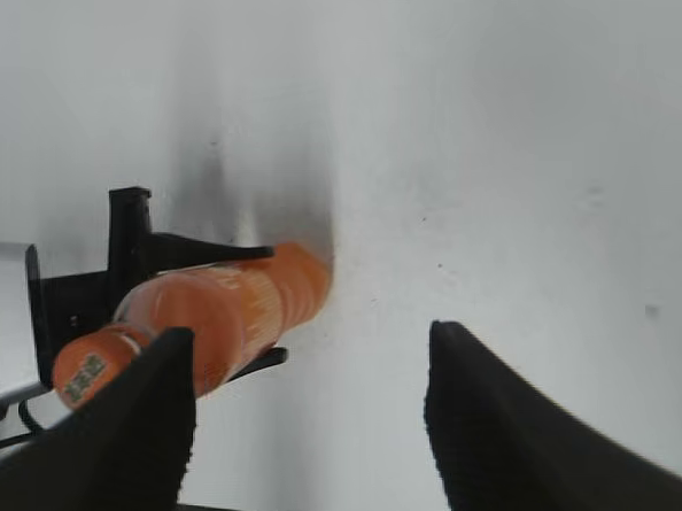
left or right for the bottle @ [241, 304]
Left.

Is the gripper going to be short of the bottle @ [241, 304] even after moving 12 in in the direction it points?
No.

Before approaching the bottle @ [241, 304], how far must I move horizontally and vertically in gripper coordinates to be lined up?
1.2 in left, then 2.5 in down.

